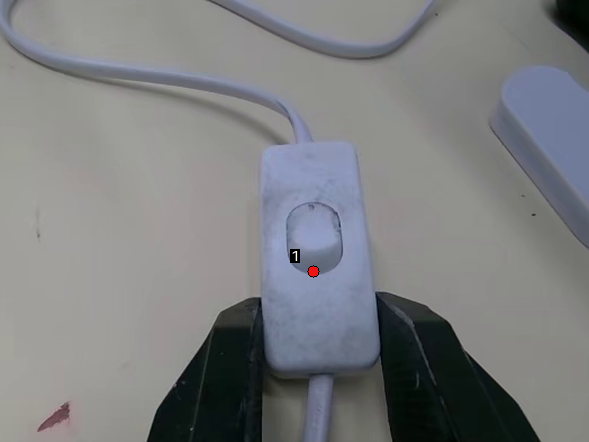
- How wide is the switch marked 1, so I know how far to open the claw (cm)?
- 1.1 centimetres
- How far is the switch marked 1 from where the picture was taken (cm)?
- 9.1 centimetres
